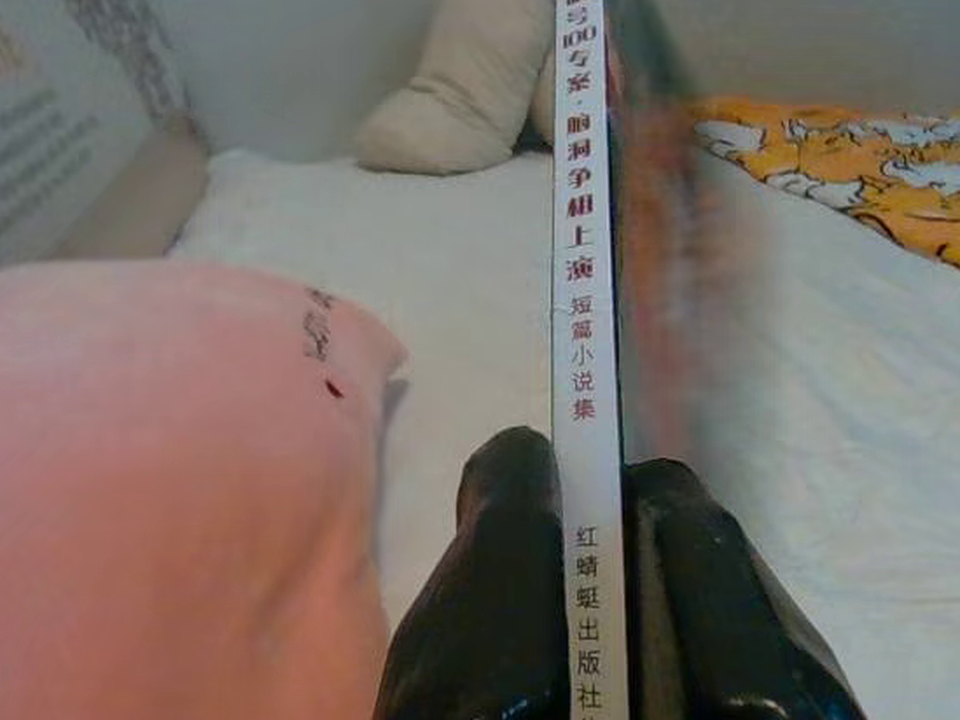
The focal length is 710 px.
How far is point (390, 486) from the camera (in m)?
0.400
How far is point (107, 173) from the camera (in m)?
0.701
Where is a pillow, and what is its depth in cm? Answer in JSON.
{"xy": [453, 123], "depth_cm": 97.9}
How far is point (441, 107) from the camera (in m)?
0.980
